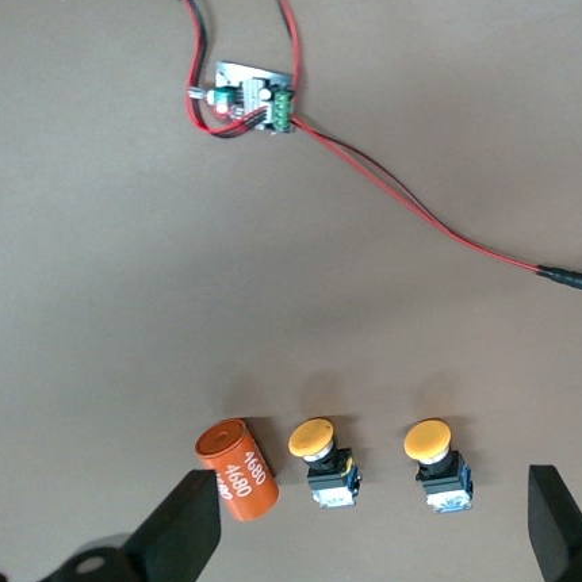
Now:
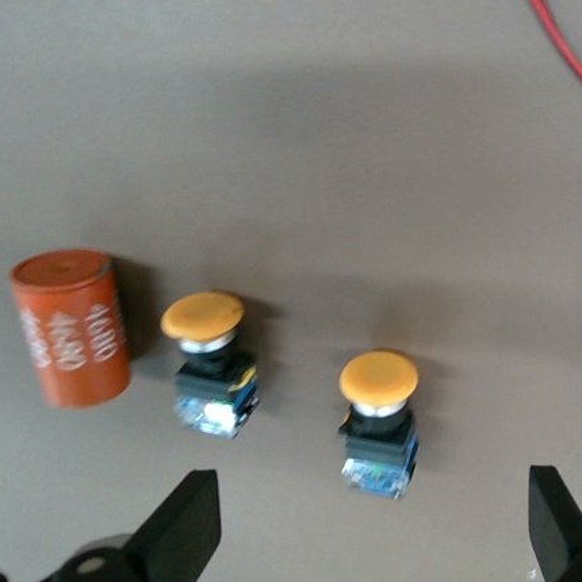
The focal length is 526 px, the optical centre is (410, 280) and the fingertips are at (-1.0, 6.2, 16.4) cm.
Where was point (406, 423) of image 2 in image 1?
[454, 460]
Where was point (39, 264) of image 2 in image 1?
[207, 439]
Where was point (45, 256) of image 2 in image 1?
[207, 432]
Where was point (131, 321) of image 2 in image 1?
[266, 453]
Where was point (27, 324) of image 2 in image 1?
[214, 477]
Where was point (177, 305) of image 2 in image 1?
[294, 435]
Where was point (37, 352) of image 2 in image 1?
[224, 491]
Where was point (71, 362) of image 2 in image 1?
[244, 490]
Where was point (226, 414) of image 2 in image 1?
[345, 491]
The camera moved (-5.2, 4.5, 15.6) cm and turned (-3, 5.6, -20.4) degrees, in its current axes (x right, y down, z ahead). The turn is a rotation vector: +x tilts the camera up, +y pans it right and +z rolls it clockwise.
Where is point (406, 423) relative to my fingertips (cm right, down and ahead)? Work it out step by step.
Match in image 1: (454, 460)
Lens distortion: small
With the camera's turn undone = (454, 460) rotated by (3, -5.6, 20.4) degrees = (344, 426)
Parallax in x = 344 - 406 = -62 px
Pixels from centre = 344 - 410 = -66 px
Depth = (focal length × move right - pixels from centre × move ahead) / parallax = (526 × (-5.2) - (-66) × 15.6) / (-62) = (-2735.2 - (-1029.6)) / (-62) = -1705.6 / (-62) = 27.5 cm
Right of the camera = (x - centre x) × depth / focal length = (406 - 410) × 27.5 / 526 = -0.2 cm
Down from the camera = (y - centre y) × depth / focal length = (423 - 280) × 27.5 / 526 = 7.5 cm
From the fingertips = (right, down, depth) - fingertips = (-0.2, 7.5, 27.5) - (-1.0, 6.2, 16.4) = (0.8, 1.3, 11.1) cm
Between the fingers? no
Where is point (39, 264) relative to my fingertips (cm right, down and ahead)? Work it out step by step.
Match in image 1: (207, 439)
Lens distortion: small
With the camera's turn undone = (207, 439) rotated by (3, -5.6, 20.4) degrees = (109, 324)
Parallax in x = 109 - 39 = 70 px
Pixels from centre = 109 - 410 = -301 px
Depth = (focal length × move right - pixels from centre × move ahead) / parallax = (526 × (-5.2) - (-301) × 15.6) / 70 = (-2735.2 - (-4695.6)) / 70 = 1960.4 / 70 = 28.0 cm
Right of the camera ≈ -20.0 cm
Down from the camera ≈ -0.9 cm
From the fingertips = (right, down, depth) - fingertips = (-20.0, -0.9, 28.0) - (-1.0, 6.2, 16.4) = (-19.0, -7.1, 11.6) cm
Between the fingers? no
